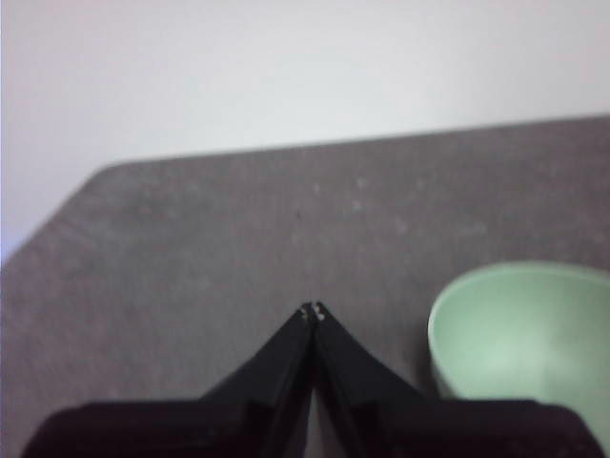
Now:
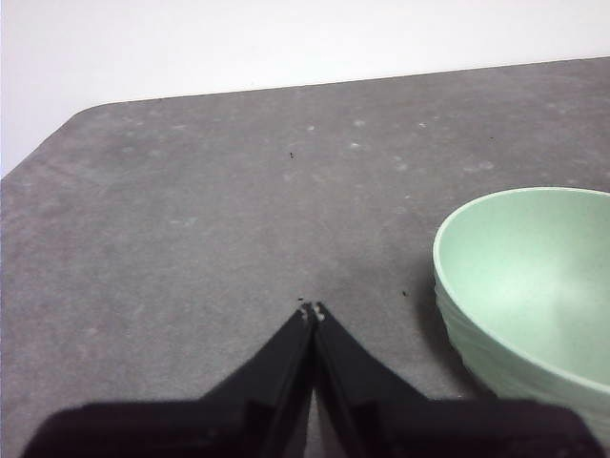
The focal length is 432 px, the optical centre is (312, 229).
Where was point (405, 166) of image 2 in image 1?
[405, 227]
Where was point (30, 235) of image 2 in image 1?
[56, 296]
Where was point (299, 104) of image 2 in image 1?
[306, 164]
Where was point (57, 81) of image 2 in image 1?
[81, 143]
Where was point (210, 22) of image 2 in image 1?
[223, 90]
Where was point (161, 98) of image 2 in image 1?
[177, 158]
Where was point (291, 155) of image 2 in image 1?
[298, 215]
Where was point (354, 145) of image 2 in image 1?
[357, 206]
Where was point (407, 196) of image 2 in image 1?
[406, 257]
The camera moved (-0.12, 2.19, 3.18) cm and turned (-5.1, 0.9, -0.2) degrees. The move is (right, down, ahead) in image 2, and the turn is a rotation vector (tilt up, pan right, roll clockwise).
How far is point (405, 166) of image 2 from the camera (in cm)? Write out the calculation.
Same point in image 1: (405, 227)
Lens distortion: small
With the camera's turn undone = (405, 227) rotated by (5.1, -0.9, 0.2) degrees = (398, 189)
Shift in y = 189 - 166 = 23 px
Pixels from centre = 189 - 229 = -40 px
Depth = (focal length * move down - pixels from centre * move ahead) / shift = (432 * 2.19 - (-40) * 3.18) / 23 = (946.08 - (-127.2)) / 23 = 1073.28 / 23 = 46.7 cm
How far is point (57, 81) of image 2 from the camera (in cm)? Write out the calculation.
Same point in image 1: (81, 143)
Lens distortion: small
With the camera's turn undone = (81, 143) rotated by (5.1, -0.9, 0.2) degrees = (67, 100)
Shift in y = 100 - 81 = 19 px
Pixels from centre = 100 - 229 = -129 px
Depth = (focal length * move down - pixels from centre * move ahead) / shift = (432 * 2.19 - (-129) * 3.18) / 19 = (946.08 - (-410.22)) / 19 = 1356.3 / 19 = 71.4 cm
